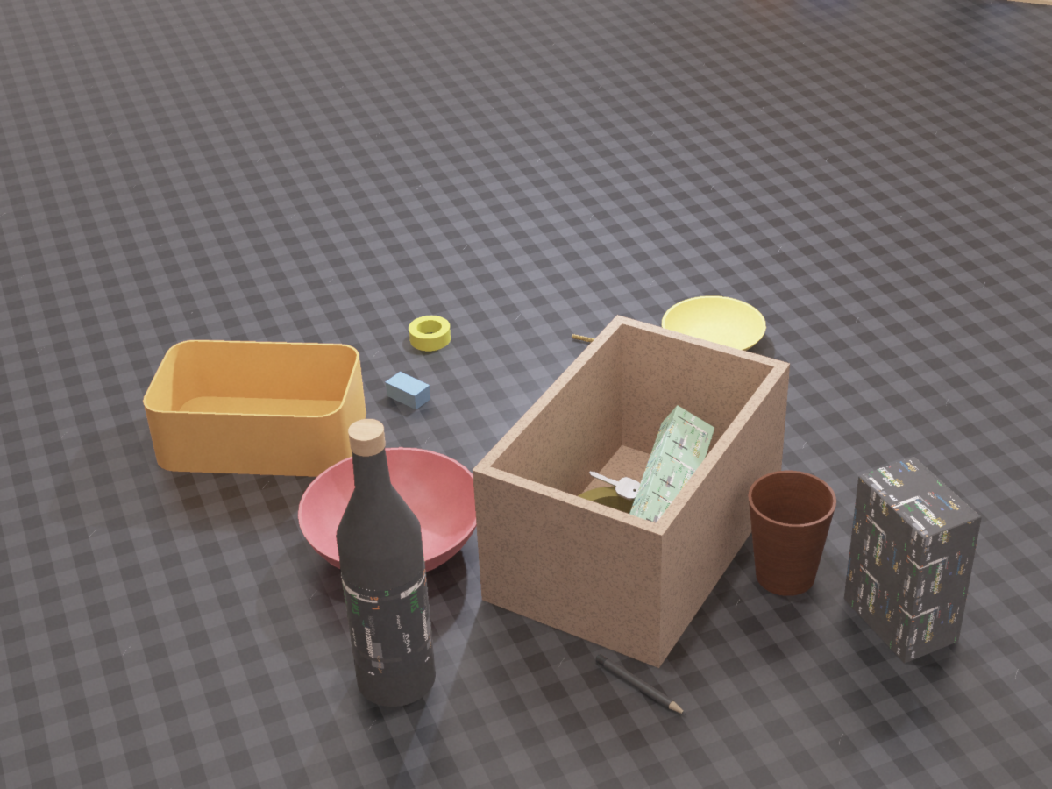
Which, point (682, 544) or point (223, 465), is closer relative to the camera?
point (682, 544)

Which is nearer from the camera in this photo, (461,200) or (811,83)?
(461,200)

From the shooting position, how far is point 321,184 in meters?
2.281

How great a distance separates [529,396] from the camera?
1.832 m

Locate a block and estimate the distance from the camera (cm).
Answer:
(408, 390), 181.5 cm

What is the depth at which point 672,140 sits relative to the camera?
2354mm

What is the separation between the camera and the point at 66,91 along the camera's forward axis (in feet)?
8.457

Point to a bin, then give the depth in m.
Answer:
(254, 391), 1.838 m

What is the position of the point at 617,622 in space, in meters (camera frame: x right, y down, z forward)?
(0.088, 0.219, 1.465)

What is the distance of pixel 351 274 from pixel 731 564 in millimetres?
743

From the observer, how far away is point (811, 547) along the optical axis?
1.498 m

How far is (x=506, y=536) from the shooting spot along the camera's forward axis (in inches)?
58.32

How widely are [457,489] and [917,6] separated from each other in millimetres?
1561

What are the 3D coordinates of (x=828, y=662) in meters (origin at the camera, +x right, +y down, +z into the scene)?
(0.290, 0.257, 1.468)

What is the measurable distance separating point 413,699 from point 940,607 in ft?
1.653

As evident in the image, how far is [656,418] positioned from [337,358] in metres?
0.386

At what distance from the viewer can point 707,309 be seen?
1.941 metres

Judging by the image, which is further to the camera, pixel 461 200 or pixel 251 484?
pixel 461 200

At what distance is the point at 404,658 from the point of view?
1409mm
